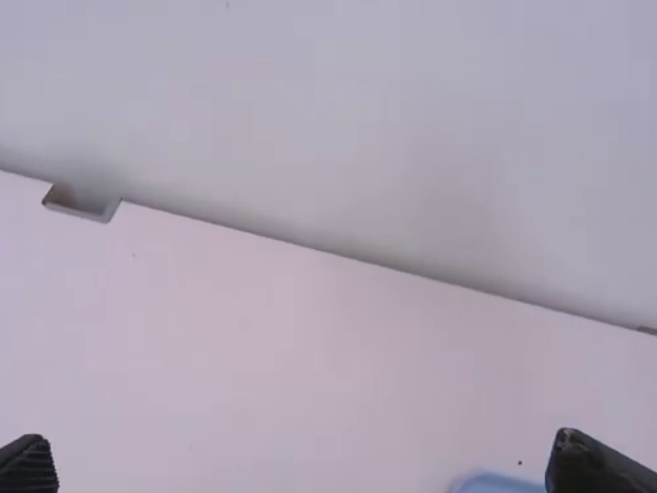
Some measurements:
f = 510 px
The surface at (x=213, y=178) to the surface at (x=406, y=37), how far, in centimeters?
Roughly 20.8 centimeters in a straight line.
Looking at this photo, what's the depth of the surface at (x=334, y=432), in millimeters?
Roughly 372 millimeters.
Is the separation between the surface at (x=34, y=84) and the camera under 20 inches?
Yes
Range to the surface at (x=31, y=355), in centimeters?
Estimated at 35.6 centimeters.
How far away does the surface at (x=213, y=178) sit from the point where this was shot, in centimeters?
Its depth is about 46.4 centimeters.
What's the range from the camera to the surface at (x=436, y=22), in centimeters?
Roughly 34.3 centimeters.
